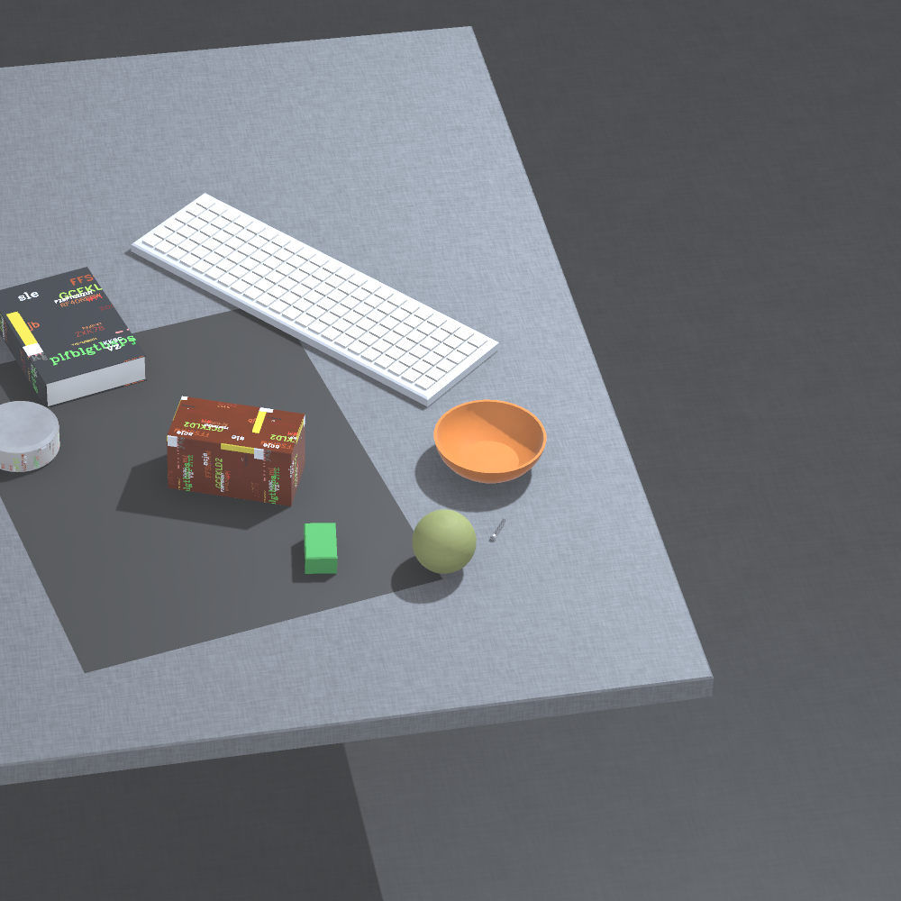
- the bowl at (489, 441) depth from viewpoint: 3.73 metres.
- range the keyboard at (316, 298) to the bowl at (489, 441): 0.30 metres.
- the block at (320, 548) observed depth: 3.57 metres.
